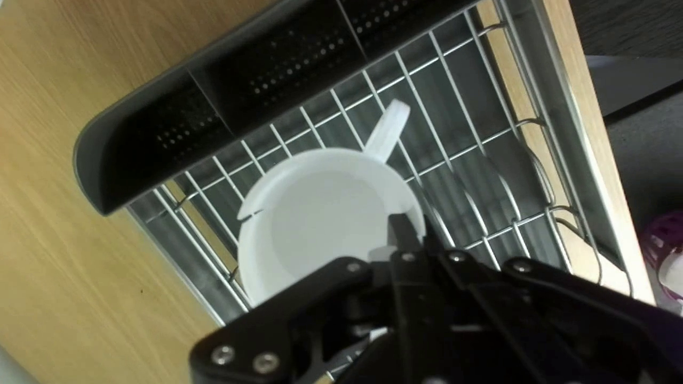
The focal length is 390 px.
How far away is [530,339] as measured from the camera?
8.3cm

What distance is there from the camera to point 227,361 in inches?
3.27

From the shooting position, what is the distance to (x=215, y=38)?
36.0 cm

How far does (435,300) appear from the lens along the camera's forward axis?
9.8 cm

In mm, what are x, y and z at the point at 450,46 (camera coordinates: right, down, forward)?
(93, -126, 333)

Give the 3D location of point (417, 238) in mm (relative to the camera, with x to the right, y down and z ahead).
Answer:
(28, 16, 143)

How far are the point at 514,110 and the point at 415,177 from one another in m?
0.105

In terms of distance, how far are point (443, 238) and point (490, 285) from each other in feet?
1.009

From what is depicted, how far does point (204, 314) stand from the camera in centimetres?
47.6

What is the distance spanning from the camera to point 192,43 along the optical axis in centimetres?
36.2

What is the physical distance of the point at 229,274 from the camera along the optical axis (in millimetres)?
401

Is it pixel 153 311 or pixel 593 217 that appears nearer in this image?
pixel 593 217

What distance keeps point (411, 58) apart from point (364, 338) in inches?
10.78

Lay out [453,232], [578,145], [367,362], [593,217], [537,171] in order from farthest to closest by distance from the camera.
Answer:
[453,232] → [537,171] → [593,217] → [578,145] → [367,362]

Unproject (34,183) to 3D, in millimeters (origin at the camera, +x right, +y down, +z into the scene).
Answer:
(-324, -11, 414)

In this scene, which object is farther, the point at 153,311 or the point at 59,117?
the point at 153,311

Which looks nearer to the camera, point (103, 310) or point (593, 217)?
point (593, 217)

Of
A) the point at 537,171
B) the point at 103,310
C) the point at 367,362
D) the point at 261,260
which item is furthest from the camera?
the point at 103,310

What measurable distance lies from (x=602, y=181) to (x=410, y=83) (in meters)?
0.169

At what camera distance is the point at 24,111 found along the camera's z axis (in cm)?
38.6

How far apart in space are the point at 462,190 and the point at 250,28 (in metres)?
0.251

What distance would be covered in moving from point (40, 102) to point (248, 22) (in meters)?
0.287

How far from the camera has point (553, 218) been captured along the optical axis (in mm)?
390
